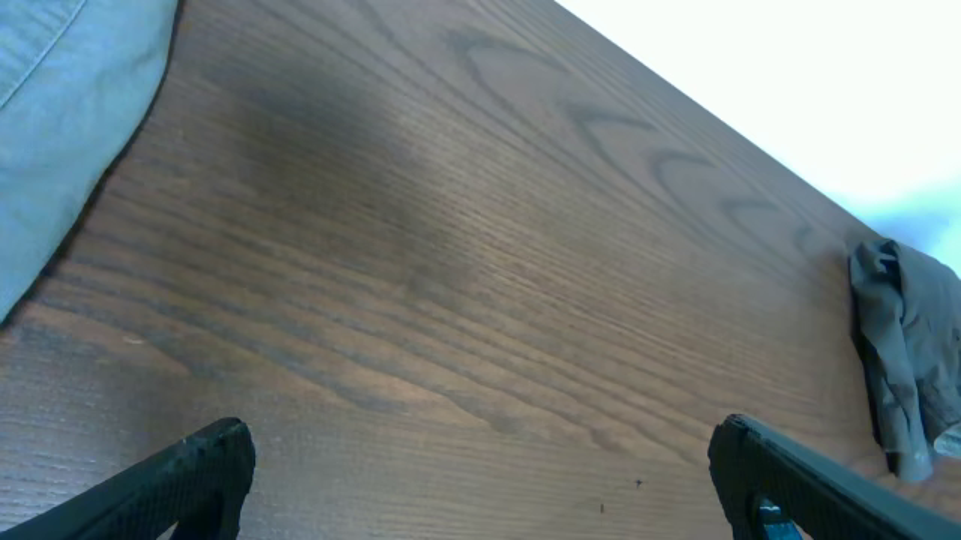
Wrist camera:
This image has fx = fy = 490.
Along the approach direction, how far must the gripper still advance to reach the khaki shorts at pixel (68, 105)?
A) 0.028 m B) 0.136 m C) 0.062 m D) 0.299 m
B) 0.136 m
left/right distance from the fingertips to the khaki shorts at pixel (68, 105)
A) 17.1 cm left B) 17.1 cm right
A) 17.1 cm left
